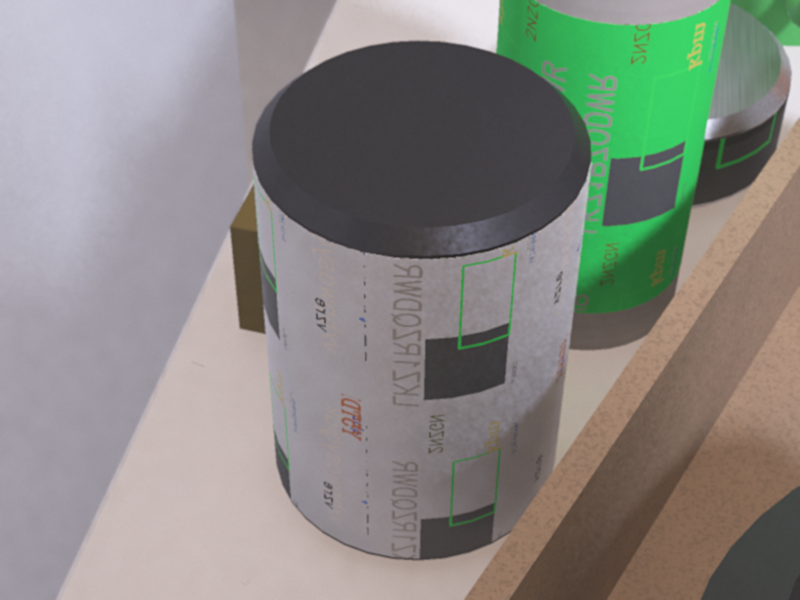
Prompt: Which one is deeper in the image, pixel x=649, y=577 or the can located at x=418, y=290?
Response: Pixel x=649, y=577

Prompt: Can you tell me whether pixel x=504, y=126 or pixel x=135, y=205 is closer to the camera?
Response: Pixel x=504, y=126

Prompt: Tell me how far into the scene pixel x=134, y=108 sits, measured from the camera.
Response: Approximately 948 mm

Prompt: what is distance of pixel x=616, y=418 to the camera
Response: Approximately 310 mm

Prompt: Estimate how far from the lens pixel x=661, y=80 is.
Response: Approximately 365 mm

